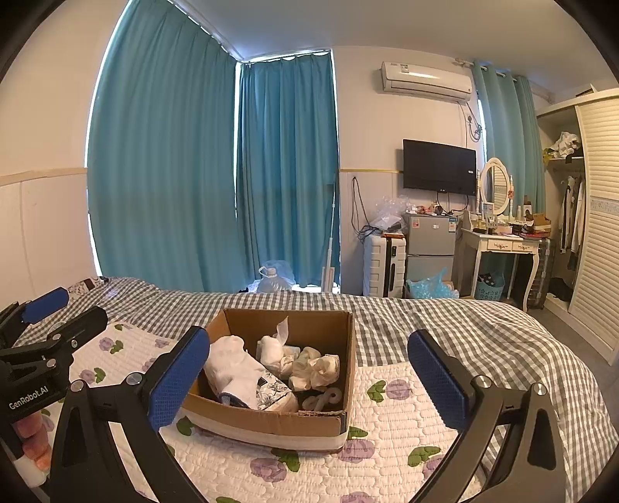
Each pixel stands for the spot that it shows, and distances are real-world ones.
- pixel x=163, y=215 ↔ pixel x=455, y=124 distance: 245 centimeters
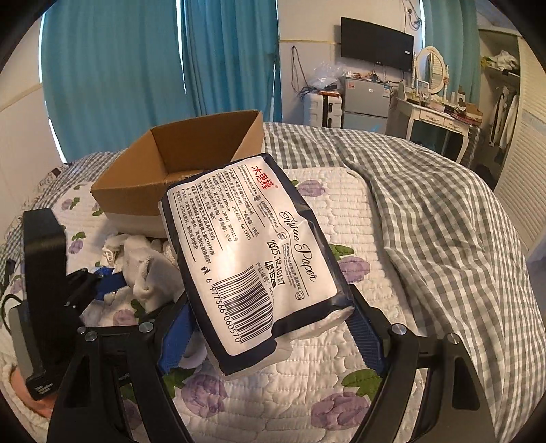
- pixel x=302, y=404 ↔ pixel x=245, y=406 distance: 5 centimeters
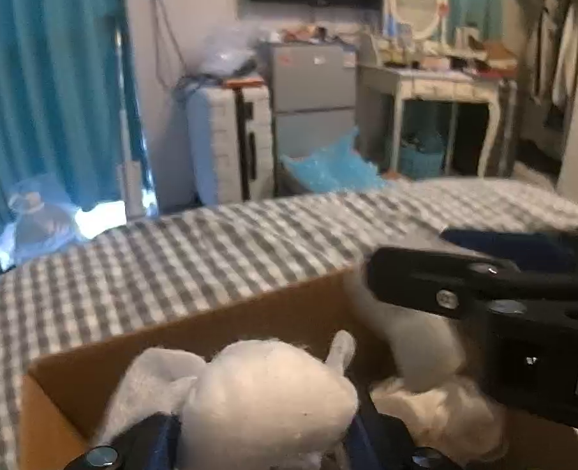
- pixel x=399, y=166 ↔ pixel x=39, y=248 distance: 166 centimeters
